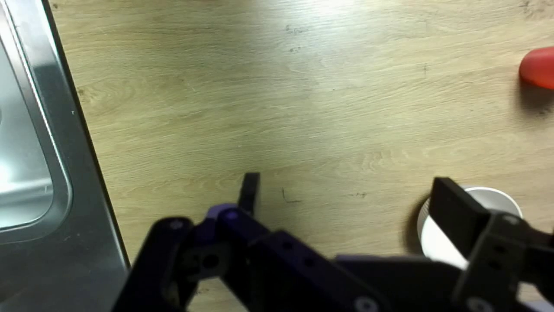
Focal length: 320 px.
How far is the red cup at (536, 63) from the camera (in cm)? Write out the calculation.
Physical size ≈ 5.1 cm
Edges: (536, 49), (536, 86)
Size in the image = 86 - 49 = 37 px
Distance from the camera = focal length · physical size / size in the image = 320 · 5.1 / 37 = 44.1 cm
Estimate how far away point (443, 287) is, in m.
0.09
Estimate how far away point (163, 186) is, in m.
0.51
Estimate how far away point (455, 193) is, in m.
0.14
